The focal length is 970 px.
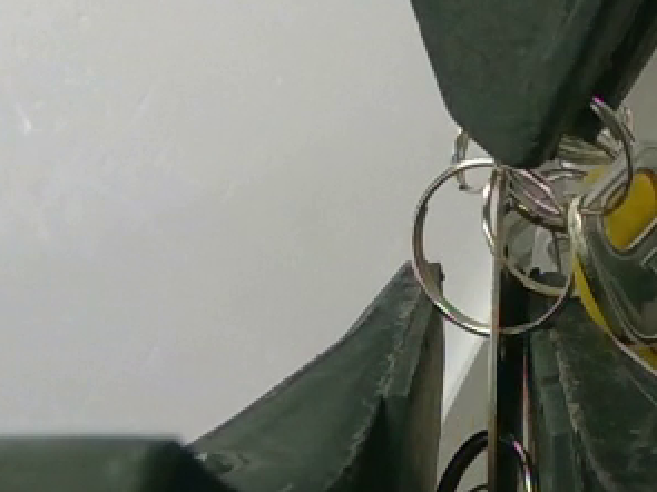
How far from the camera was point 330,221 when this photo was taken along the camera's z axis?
78.1 cm

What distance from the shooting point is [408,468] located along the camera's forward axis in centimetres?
8.8

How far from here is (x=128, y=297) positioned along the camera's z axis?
0.717m

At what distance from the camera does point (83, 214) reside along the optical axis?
0.708 m

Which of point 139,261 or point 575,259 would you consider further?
point 139,261

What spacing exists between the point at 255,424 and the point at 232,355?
662 millimetres

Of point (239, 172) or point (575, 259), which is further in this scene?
point (239, 172)

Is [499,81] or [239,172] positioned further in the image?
[239,172]

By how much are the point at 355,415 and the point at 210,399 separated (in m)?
0.661

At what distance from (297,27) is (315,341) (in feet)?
0.818

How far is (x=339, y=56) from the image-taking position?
31.15 inches

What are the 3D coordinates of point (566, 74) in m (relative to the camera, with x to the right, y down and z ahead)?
(0.023, -0.016, 0.089)

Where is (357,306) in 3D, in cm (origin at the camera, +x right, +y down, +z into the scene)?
(2.6, 4.8, 78.7)

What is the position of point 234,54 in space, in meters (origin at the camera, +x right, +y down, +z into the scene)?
(-0.070, -0.148, 0.756)

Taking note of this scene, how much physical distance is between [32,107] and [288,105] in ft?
0.610

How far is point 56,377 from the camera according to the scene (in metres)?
0.697

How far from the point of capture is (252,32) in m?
0.761

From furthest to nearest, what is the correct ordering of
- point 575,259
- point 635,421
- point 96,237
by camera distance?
point 96,237 > point 575,259 > point 635,421

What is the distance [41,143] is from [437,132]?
0.315m

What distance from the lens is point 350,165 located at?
0.791 m

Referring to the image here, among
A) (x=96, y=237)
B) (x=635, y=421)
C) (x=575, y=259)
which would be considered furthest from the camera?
(x=96, y=237)

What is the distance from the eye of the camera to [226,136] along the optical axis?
2.461 feet
